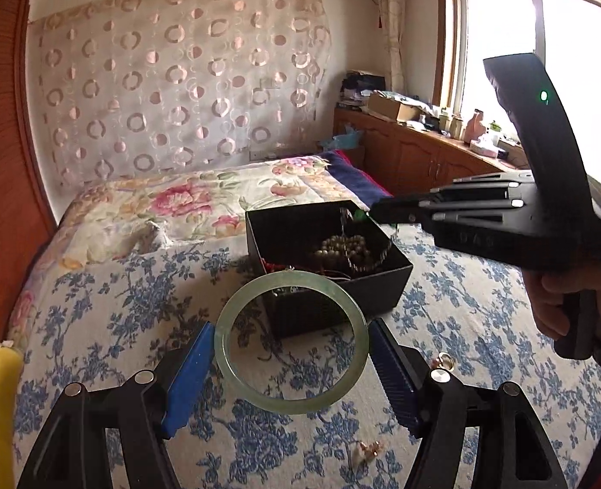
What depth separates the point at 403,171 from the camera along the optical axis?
64.43 inches

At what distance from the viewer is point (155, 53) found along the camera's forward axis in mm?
1295

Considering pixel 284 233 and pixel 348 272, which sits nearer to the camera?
pixel 348 272

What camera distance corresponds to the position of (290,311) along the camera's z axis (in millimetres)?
200

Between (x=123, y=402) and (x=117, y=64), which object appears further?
(x=117, y=64)

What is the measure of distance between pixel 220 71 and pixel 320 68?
80.5cm

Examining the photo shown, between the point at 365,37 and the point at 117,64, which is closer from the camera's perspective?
the point at 117,64

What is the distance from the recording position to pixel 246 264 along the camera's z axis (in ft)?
0.982

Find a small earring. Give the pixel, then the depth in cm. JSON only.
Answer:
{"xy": [366, 449], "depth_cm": 14.3}

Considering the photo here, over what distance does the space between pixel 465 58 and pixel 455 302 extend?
2.100 meters

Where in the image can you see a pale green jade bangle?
(227, 354)

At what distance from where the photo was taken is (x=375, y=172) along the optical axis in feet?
6.168

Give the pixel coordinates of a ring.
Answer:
(445, 360)

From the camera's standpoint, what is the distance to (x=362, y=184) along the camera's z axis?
1224mm

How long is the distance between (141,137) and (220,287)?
1900 millimetres

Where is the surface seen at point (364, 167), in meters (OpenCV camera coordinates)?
(0.496, -0.597, 1.975)

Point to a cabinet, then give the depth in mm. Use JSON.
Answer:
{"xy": [423, 159], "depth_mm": 1453}

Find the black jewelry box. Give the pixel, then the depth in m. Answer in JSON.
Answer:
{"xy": [380, 280], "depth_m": 0.215}

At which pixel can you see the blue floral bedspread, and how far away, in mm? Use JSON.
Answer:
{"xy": [119, 306], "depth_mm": 230}

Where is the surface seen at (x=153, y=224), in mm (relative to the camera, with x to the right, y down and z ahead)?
(-478, -70, 773)

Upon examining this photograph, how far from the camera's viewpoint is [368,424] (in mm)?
159

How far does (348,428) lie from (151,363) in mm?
169

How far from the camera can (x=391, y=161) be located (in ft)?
5.613
